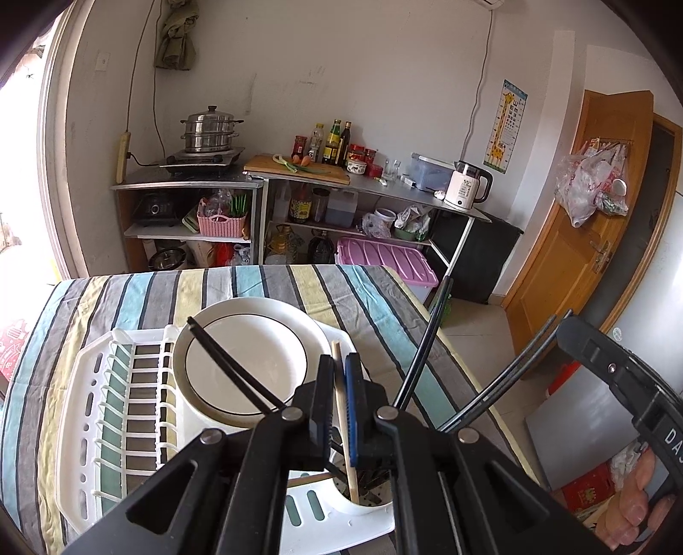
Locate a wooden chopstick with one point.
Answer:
[345,422]

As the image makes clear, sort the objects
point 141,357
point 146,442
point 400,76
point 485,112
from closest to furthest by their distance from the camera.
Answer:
point 146,442
point 141,357
point 400,76
point 485,112

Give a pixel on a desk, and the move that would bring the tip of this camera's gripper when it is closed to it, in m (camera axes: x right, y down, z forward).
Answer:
(264, 286), offset (-0.121, -0.047, 0.298)

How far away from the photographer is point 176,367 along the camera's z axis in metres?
0.20

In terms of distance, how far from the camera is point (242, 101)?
3.476ft

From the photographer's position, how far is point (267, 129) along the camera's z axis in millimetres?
1183

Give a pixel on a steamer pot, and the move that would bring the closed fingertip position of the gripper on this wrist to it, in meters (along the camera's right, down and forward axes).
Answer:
(210,130), offset (-0.553, -0.745, 0.752)

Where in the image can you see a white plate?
[247, 367]

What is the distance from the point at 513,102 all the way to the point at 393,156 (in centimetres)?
103.1

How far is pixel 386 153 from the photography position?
1341 millimetres

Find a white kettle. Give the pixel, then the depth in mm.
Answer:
[467,184], 1055 mm

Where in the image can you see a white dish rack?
[98, 410]

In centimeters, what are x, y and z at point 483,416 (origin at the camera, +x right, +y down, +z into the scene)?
(20.6, 17.5, 30.2)

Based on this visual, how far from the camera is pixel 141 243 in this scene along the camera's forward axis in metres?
1.11

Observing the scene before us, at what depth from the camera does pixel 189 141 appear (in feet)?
2.94

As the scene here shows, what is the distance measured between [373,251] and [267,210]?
25.44 inches

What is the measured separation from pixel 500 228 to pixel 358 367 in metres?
1.85

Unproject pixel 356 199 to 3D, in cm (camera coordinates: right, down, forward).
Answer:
(10.2, -51.7, 137.2)

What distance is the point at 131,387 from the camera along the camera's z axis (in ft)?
0.74

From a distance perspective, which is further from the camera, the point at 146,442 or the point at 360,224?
the point at 360,224

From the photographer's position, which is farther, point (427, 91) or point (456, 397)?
point (427, 91)

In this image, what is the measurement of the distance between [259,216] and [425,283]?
0.88 m

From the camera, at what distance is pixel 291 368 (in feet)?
0.79
